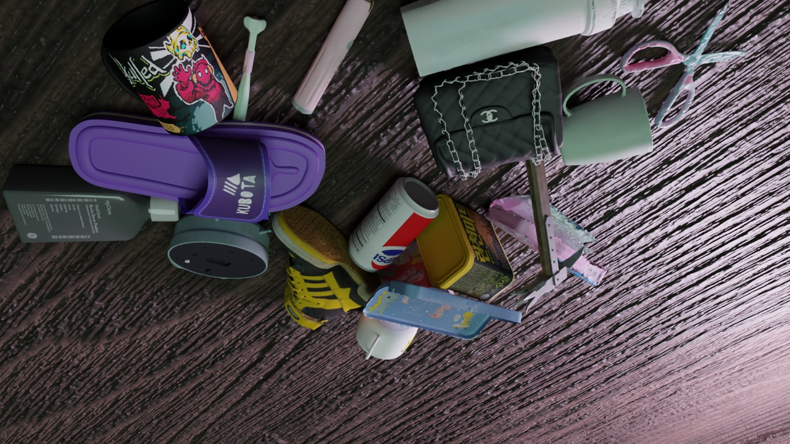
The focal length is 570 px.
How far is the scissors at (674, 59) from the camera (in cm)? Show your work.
Edges: (621, 59), (725, 12)
Real span parallel to the image plane: about 14.2 cm
Apparent span = sqrt((725 - 621)^2 + (59 - 12)^2) = 114 px
Depth = focal length * real span / apparent span = 570 * 14.2 / 114 = 71.0 cm
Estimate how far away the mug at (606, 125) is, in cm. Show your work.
Edges: (563, 120), (649, 119)
Real span parallel to the image plane: about 10.6 cm
Apparent span = sqrt((649 - 563)^2 + (120 - 119)^2) = 86 px
Depth = focal length * real span / apparent span = 570 * 10.6 / 86 = 70.3 cm
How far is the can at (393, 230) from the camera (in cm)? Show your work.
Edges: (428, 186), (355, 263)
Real span parallel to the image plane: about 14.4 cm
Apparent span = sqrt((428 - 355)^2 + (263 - 186)^2) = 106 px
Depth = focal length * real span / apparent span = 570 * 14.4 / 106 = 77.4 cm
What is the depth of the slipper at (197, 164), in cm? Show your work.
Edges: (69, 159), (323, 177)
Real span parallel to the image plane: about 27.2 cm
Apparent span = sqrt((323 - 69)^2 + (177 - 159)^2) = 255 px
Depth = focal length * real span / apparent span = 570 * 27.2 / 255 = 60.8 cm
